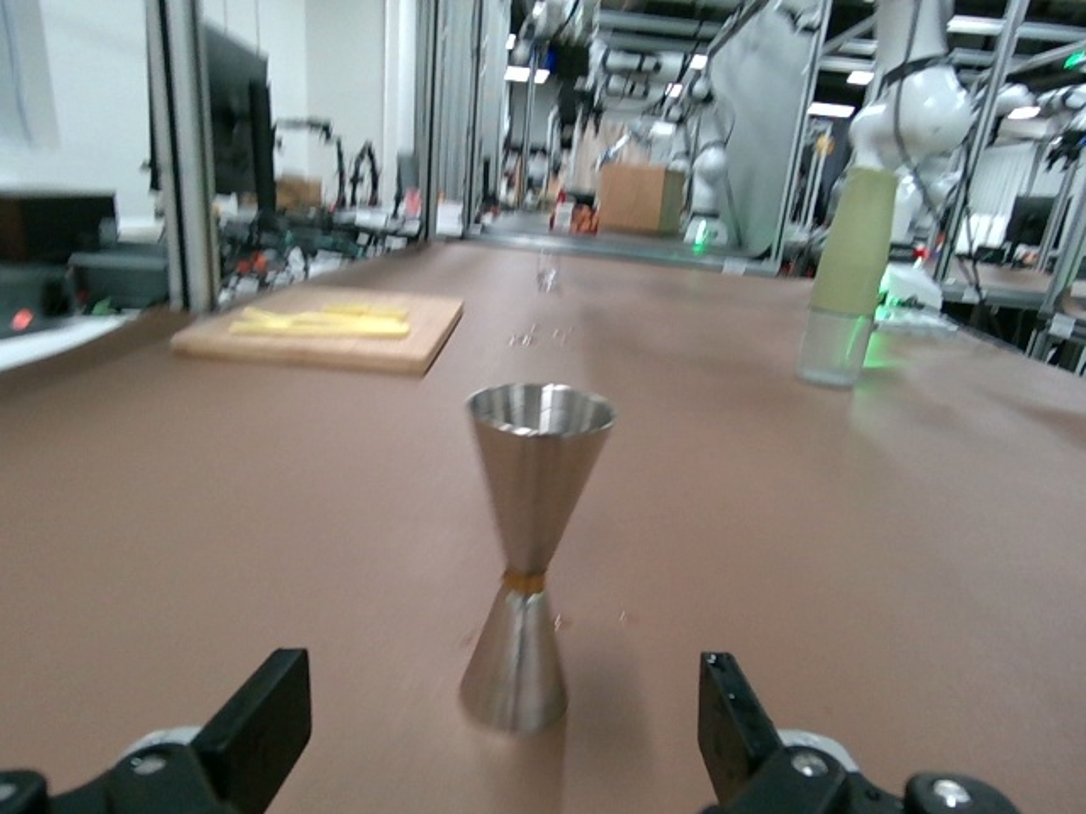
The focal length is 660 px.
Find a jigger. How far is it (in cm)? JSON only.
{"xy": [526, 436], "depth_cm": 18.4}
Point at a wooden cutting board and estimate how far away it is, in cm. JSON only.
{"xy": [431, 314], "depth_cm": 81.7}
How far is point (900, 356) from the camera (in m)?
0.94
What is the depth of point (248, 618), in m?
0.27
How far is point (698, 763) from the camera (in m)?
0.23
